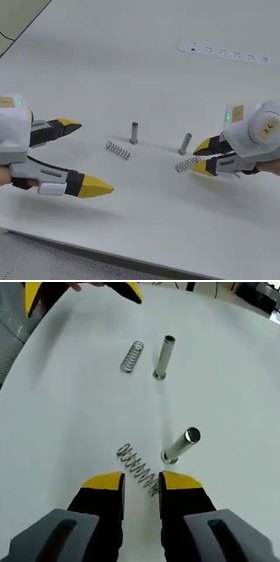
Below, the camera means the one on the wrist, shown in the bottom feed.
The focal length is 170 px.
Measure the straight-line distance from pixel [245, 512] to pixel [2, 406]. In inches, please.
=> Straight line: 11.9 inches.
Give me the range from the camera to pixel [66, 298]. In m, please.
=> Looks like 0.299 meters.
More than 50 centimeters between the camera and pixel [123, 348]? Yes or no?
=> no
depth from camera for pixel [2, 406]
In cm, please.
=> About 15.5 centimeters from the camera.
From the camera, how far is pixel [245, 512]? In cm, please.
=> Around 13.4 centimeters.
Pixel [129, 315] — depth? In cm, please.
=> It's 27.1 centimeters away.
